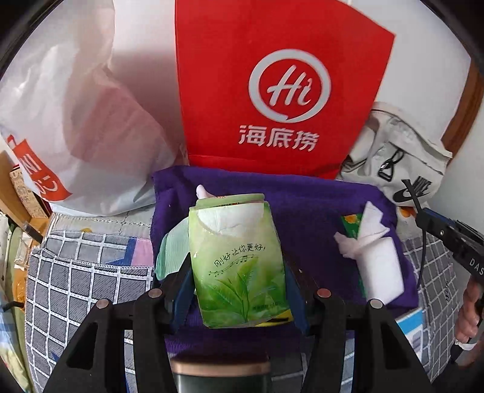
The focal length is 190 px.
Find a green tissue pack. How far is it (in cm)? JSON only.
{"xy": [237, 260], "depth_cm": 10.3}
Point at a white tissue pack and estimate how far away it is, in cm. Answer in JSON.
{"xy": [378, 269], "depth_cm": 15.9}
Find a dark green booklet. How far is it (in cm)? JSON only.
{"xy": [351, 228], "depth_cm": 23.4}
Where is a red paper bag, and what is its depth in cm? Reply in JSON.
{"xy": [281, 90], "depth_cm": 15.4}
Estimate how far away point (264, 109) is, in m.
0.175
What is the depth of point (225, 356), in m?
0.116
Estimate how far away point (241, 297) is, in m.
0.097
